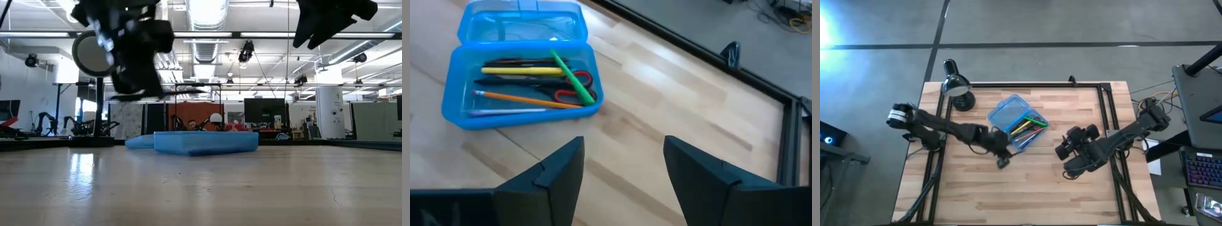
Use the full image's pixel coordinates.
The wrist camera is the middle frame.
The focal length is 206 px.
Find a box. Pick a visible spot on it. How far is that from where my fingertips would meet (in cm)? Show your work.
Where the fingertips would meet: at (630, 147), depth ≈ 10.9 cm
Box: at (458, 94), depth ≈ 30.8 cm
Forward = object depth − fingertip depth = 30.8 − 10.9 = 19.9 cm
Right of the fingertips ≈ -24.1 cm
Down from the fingertips ≈ -4.5 cm
Total distance = √(forward² + right² + down²) = √(19.9² + (-24.1)² + (-4.5)²) = 31.6 cm
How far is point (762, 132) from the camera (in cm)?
37.9
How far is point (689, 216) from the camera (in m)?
0.083
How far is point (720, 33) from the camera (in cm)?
197.7
